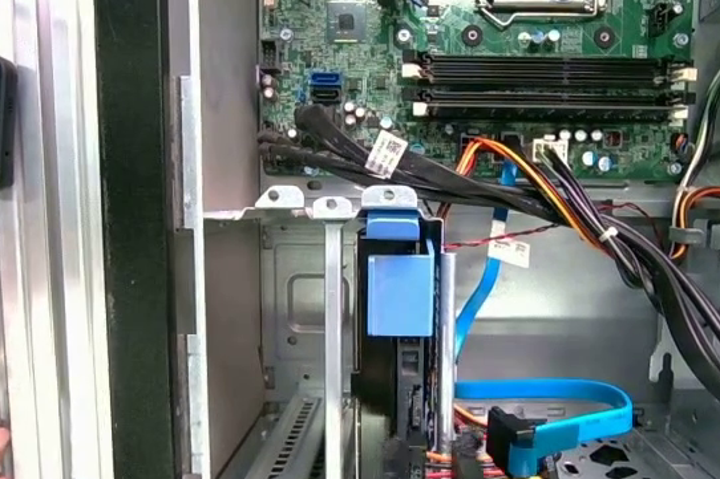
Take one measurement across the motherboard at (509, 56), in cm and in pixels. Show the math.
Physical span ≈ 24.1 cm
Edge pixels: (259, 56), (690, 56)
Span in pixels = 690 - 259 = 431 px
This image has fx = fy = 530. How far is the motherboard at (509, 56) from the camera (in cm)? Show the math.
Distance = focal length * physical span / span in pixels = 530 * 24.1 / 431 = 29.6 cm
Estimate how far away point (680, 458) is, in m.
0.28
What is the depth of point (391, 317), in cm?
16.8
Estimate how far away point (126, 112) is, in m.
0.15
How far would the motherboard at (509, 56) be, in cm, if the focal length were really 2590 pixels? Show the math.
Distance = focal length * physical span / span in pixels = 2590 * 24.1 / 431 = 144.8 cm
